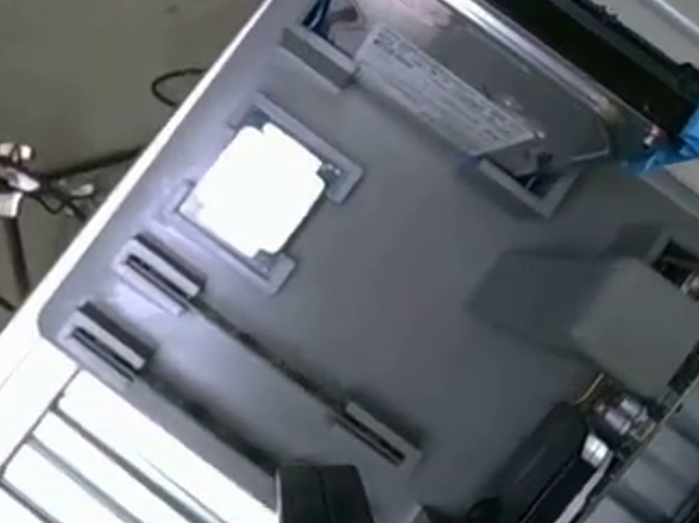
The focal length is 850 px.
Give me the depth of the point at 376,339.
The camera is separated from the point at 376,339 by 36.5cm.

Is it the point at 119,58 or the point at 459,256 that's closer to the camera?
Between the point at 119,58 and the point at 459,256, the one more in the foreground is the point at 459,256.

Give me the depth of the point at 592,281.
Along the camera's viewing axis, the point at 592,281 is 24.3cm out.

For this image, determine the depth of the point at 266,215.
The point at 266,215 appears at a camera distance of 34.5cm.

What depth does the camera see the point at 106,408 at?
In this image, the depth of the point at 106,408 is roughly 36.5cm.

